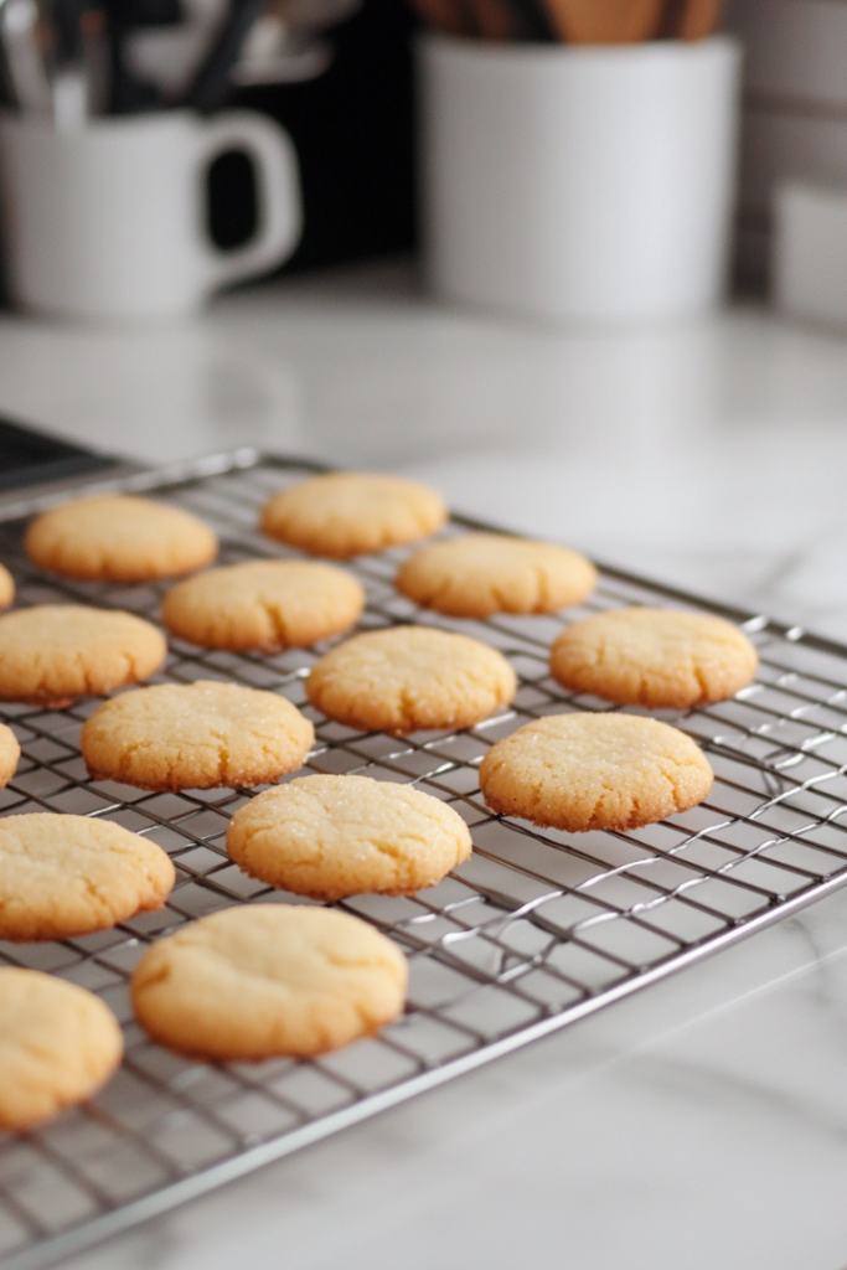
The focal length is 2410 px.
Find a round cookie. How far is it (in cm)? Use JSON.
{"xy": [268, 984], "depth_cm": 57.1}
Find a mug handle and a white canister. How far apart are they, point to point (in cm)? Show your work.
Mug handle: pixel (268, 194), depth ≈ 99.2 cm
White canister: pixel (579, 176), depth ≈ 96.1 cm
Offset in the image plane ≈ 12.6 cm
Depth offset = 99.2 - 96.1 = 3.1 cm
Total distance = √(offset in the image plane² + depth offset²) = √(12.6² + 3.1²) = 13.0 cm
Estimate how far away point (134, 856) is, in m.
0.604
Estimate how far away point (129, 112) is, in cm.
97.4
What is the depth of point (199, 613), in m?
0.715
